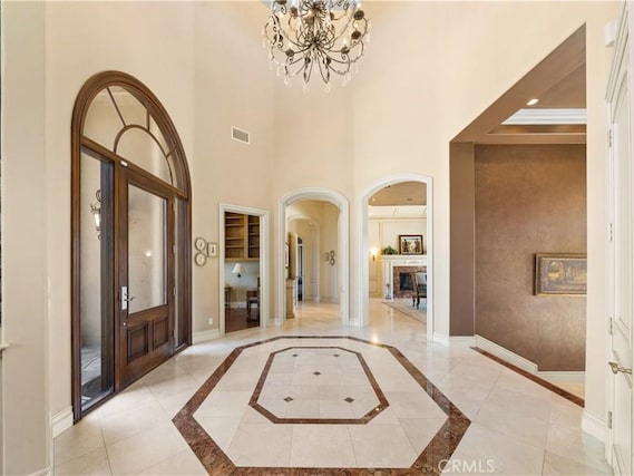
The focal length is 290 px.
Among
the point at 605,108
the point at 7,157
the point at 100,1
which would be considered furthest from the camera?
the point at 100,1

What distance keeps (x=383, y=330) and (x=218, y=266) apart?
3.40 metres

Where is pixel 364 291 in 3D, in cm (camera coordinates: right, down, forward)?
(97, 111, 611)

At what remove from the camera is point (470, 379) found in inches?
137

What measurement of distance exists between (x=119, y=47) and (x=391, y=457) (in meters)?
4.64

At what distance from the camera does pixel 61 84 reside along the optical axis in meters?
2.33

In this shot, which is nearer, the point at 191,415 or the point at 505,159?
the point at 191,415

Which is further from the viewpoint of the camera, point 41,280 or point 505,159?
point 505,159

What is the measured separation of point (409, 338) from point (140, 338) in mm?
4202

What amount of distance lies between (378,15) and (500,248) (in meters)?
4.80

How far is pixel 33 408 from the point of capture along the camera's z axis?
5.61ft

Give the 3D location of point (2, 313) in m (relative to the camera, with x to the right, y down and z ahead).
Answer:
(-1.88, 0.45, 1.64)

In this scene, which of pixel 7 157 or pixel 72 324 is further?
pixel 72 324

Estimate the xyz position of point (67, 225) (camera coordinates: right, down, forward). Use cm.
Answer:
(-212, -10, 236)

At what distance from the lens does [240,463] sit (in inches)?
79.7

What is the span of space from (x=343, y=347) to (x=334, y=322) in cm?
179

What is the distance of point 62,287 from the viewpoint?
7.59ft

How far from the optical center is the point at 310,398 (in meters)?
2.97

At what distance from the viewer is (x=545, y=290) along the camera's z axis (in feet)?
16.9

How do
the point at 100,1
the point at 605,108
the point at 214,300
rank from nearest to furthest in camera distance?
1. the point at 605,108
2. the point at 100,1
3. the point at 214,300

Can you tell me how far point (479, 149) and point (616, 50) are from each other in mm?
3646

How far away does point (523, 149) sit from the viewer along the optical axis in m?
5.19

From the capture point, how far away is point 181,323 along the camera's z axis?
4.50m
